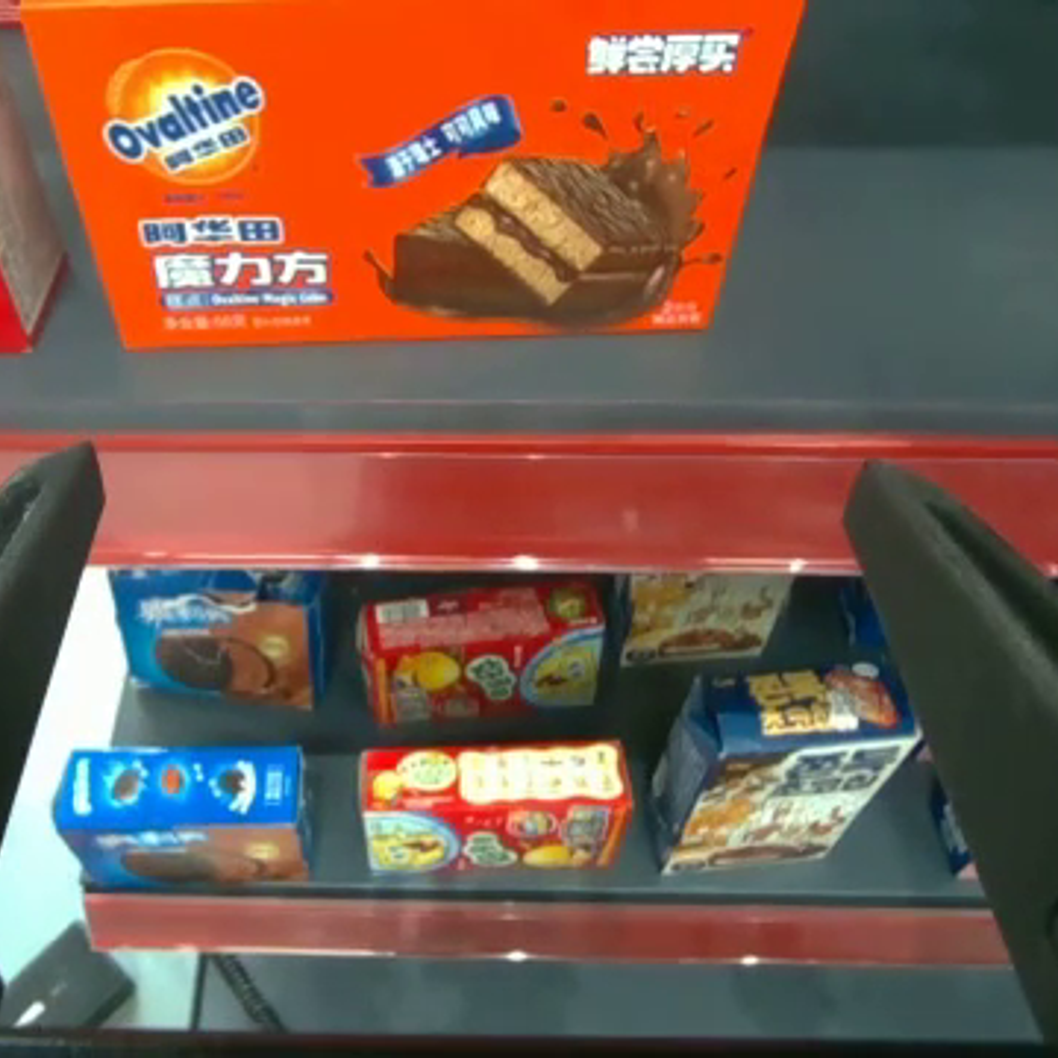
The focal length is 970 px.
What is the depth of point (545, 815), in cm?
52.8
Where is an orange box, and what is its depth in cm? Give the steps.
Location: (433, 166)
Endpoints: (72, 174), (750, 174)
Span in pixels = 750 − 72 = 678 px
True span ≈ 16.8 cm
Distance = focal length × true span / span in pixels = 970 × 16.8 / 678 = 24.0 cm
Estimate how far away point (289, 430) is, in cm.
26.5
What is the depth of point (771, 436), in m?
0.254
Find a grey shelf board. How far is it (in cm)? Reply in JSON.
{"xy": [1021, 283], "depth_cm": 28.4}
